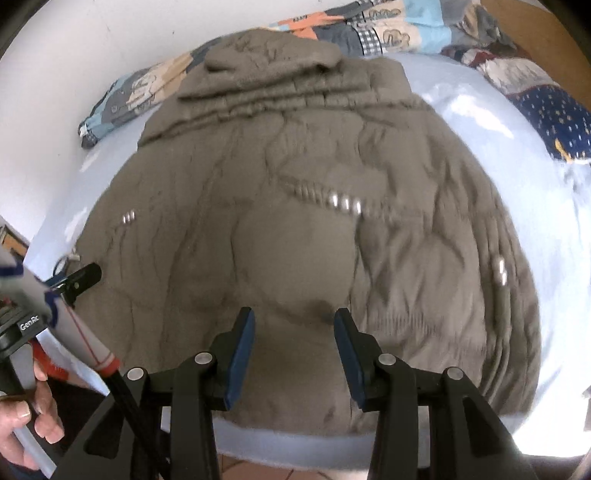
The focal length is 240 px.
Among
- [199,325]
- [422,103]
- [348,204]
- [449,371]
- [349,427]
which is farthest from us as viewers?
[422,103]

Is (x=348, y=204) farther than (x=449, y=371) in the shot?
Yes

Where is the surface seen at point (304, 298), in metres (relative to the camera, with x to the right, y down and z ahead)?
(0.005, 0.035, 0.136)

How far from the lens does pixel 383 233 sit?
151mm

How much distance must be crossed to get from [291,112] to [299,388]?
29.1 centimetres

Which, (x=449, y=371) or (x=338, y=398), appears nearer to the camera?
(x=449, y=371)

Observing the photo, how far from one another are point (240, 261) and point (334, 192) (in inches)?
3.44

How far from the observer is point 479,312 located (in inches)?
4.32

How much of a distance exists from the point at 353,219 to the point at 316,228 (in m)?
0.027

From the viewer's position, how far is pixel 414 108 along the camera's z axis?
9.42 inches

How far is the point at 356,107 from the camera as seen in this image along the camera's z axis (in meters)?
0.258

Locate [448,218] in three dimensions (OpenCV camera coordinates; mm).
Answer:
(112, -17, 147)

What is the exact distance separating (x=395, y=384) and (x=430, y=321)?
6.9cm

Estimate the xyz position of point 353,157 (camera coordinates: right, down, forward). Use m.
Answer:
(0.053, -0.075, 0.200)

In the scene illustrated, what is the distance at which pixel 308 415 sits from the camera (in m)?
0.114

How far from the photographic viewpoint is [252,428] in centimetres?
13.6

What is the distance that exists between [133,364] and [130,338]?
0.023 metres

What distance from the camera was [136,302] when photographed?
6.43 inches

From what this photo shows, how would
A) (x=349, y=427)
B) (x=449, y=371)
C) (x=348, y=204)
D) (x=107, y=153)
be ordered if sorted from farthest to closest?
1. (x=107, y=153)
2. (x=348, y=204)
3. (x=349, y=427)
4. (x=449, y=371)

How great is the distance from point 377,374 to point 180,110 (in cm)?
41.7

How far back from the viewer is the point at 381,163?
190mm

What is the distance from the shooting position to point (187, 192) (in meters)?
0.220

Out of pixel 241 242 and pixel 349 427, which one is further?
pixel 241 242
